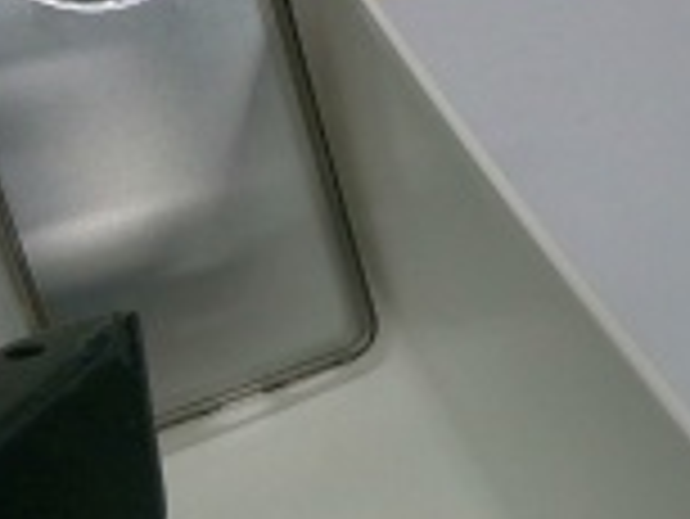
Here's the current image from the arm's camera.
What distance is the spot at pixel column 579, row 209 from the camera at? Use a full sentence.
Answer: Seen from the camera, the spot at pixel column 579, row 209 lies at a depth of 31.4cm.
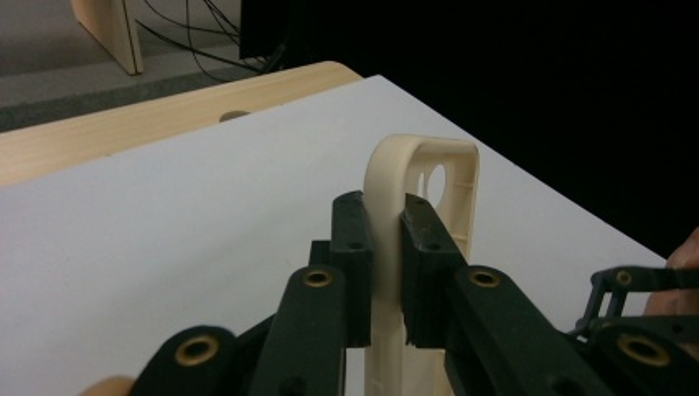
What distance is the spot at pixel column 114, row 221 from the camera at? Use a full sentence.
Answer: Seen from the camera, the spot at pixel column 114, row 221 lies at a depth of 28.1cm.
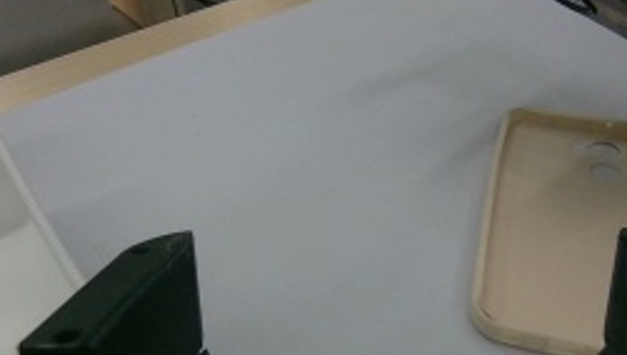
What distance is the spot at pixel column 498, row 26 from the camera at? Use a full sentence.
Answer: Seen from the camera, the spot at pixel column 498, row 26 lies at a depth of 43.9cm.
